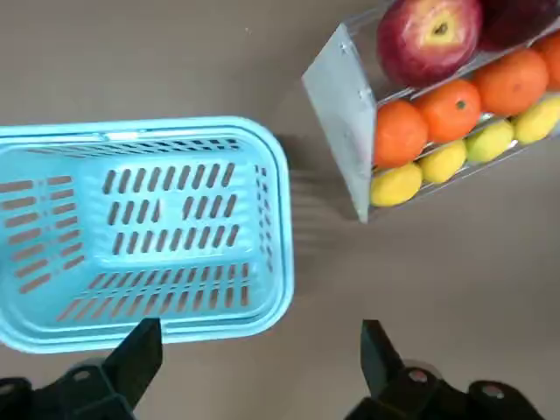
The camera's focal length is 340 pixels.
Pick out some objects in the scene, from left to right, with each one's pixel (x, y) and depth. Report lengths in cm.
light blue plastic basket: [107, 227]; 51.2 cm
yellow lemon: [395, 186]; 47.6 cm
orange fruit: [402, 132]; 36.7 cm
red apple: [421, 43]; 26.4 cm
yellow lemon: [437, 167]; 48.8 cm
orange fruit: [452, 109]; 37.8 cm
yellow lemon: [484, 146]; 49.3 cm
orange fruit: [507, 86]; 37.3 cm
red apple: [507, 24]; 26.9 cm
yellow lemon: [538, 122]; 49.0 cm

